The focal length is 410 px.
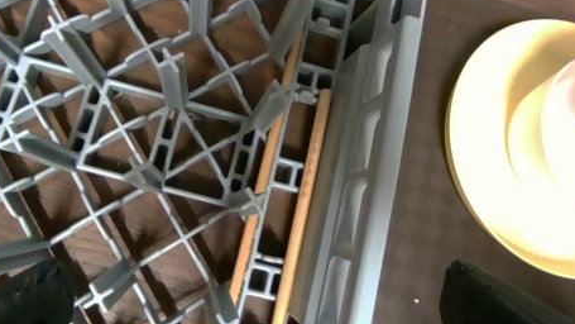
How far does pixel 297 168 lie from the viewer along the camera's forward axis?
0.266 meters

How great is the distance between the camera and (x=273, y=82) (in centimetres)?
19.2

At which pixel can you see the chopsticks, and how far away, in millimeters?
(300,225), 255 millimeters

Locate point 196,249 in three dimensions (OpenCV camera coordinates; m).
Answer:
(-0.058, 0.055, 0.259)

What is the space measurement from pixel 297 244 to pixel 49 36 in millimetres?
174

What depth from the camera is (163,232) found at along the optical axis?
10.13 inches

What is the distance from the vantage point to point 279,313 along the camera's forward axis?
0.810 ft

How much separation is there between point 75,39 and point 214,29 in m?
0.113

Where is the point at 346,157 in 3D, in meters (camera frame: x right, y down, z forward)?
(0.032, -0.003, 0.227)

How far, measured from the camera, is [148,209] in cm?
25.6

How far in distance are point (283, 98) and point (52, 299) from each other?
0.415ft

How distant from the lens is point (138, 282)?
0.237 meters

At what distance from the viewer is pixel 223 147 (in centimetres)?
25.5

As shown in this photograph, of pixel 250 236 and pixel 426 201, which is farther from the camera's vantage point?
pixel 426 201

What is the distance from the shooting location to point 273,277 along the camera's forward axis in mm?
257

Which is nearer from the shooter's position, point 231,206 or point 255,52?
point 231,206

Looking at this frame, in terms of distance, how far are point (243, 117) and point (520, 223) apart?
8.20 inches

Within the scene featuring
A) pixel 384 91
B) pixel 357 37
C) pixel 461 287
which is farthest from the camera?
pixel 357 37
